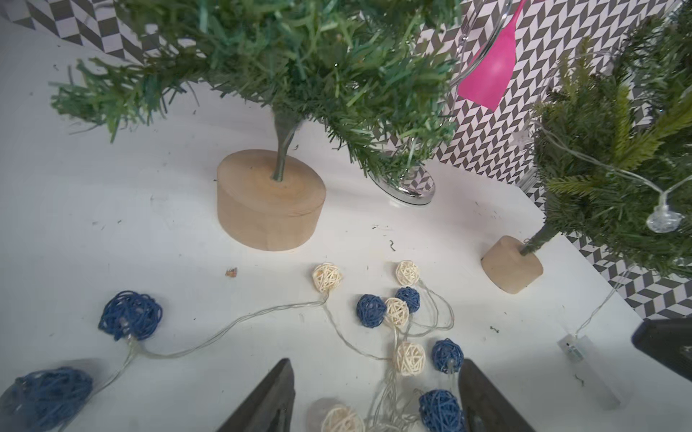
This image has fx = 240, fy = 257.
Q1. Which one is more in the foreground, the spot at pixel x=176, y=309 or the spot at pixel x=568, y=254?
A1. spot at pixel x=176, y=309

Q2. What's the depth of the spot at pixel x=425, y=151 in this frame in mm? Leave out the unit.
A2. 165

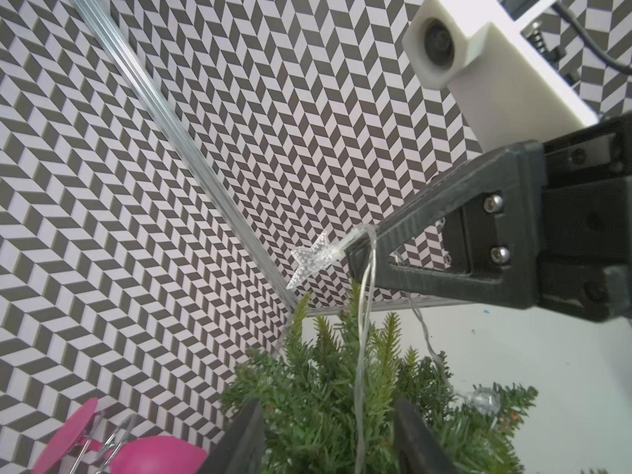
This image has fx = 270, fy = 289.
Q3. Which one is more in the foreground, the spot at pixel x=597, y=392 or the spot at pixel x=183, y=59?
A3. spot at pixel x=597, y=392

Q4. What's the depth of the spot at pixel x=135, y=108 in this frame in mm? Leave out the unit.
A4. 500

